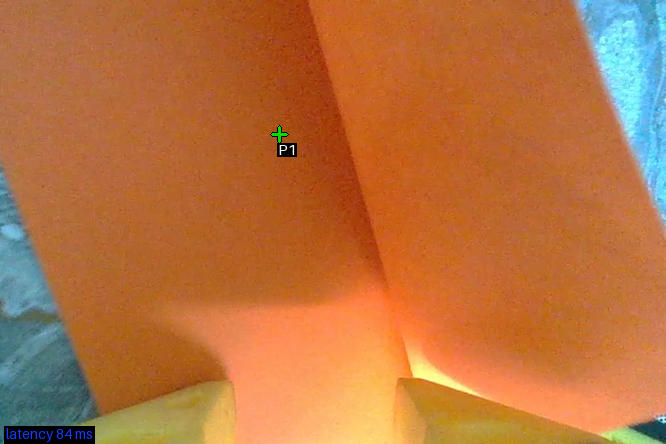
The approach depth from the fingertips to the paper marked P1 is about 0.9 cm.
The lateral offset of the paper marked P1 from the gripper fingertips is 0.6 cm to the left.
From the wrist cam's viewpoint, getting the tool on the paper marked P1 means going up.
